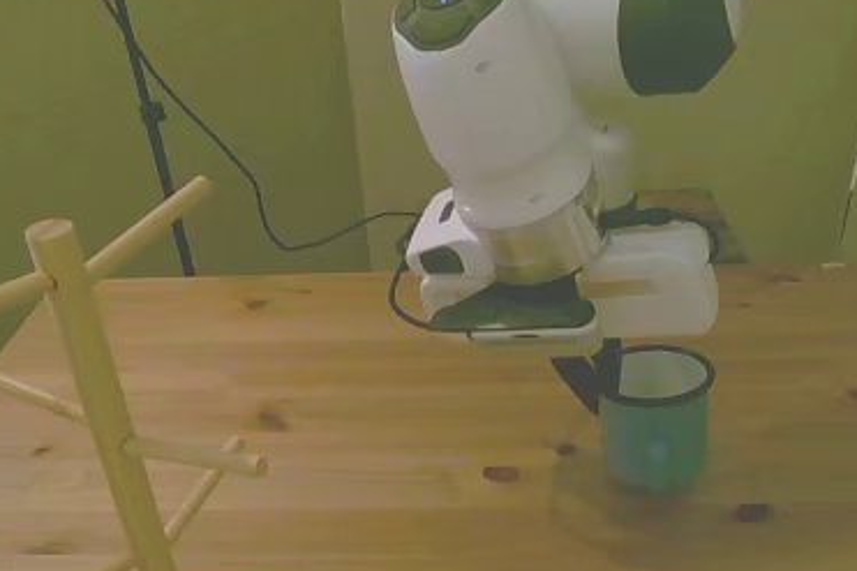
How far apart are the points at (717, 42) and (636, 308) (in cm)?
16.8
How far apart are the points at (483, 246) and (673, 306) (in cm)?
12.7
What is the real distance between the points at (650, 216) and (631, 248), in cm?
2.3
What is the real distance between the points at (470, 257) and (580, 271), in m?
0.071
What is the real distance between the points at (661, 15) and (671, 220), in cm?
11.6
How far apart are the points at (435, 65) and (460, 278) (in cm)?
16.6
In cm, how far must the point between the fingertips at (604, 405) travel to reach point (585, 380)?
4.4
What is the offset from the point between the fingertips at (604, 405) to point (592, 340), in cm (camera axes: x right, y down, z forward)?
-1.9, -5.0, -7.0
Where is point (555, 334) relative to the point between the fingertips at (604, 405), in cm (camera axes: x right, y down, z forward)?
-4.5, -5.5, -7.4
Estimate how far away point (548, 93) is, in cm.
48.5
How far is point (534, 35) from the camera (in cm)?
47.1
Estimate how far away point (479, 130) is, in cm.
48.2
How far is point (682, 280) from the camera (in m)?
0.554
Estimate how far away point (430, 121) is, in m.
0.491
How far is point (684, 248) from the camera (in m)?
0.549
